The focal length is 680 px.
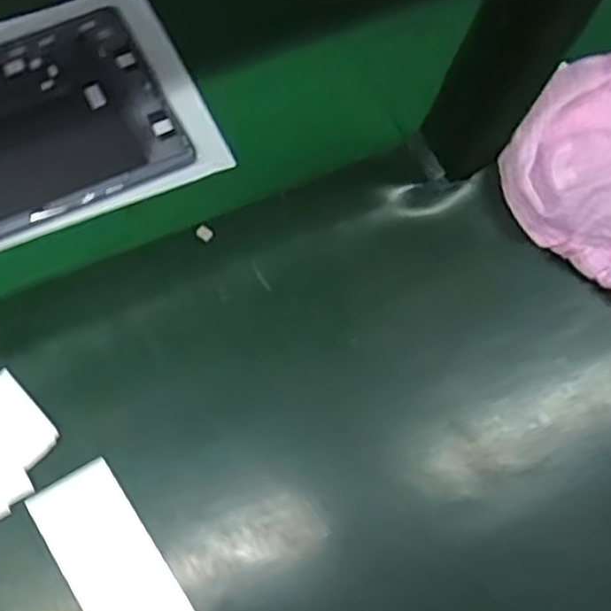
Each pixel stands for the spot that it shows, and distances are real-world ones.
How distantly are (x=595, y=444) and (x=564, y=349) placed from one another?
0.215 feet

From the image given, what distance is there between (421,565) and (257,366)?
0.17 meters

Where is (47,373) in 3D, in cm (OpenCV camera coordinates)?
(-17.2, 4.4, 43.0)

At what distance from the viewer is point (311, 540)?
0.42 m

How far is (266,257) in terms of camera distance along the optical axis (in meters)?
0.51

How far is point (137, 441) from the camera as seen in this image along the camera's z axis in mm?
430

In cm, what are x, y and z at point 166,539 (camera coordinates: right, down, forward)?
(-8.7, 14.7, 40.6)

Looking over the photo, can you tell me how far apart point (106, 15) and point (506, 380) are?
427 mm

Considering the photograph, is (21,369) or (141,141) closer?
(21,369)

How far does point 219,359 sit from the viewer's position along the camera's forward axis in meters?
0.47

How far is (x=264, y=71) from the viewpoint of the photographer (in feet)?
2.05

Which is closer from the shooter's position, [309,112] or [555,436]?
[555,436]

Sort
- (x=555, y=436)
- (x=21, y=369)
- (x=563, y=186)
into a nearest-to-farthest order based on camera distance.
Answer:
(x=21, y=369) < (x=555, y=436) < (x=563, y=186)

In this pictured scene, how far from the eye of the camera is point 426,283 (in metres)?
0.51

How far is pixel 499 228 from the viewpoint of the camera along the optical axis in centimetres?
54.7

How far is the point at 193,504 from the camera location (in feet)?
1.38

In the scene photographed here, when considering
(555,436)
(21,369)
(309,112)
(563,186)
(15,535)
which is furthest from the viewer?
(309,112)

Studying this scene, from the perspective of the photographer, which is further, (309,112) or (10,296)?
(309,112)

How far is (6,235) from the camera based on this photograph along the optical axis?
1.554ft

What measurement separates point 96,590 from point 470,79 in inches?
16.03

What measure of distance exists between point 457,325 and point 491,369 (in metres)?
0.04

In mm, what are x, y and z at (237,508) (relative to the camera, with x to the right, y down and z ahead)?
(-43, 129, 422)

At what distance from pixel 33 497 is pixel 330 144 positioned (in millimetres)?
363
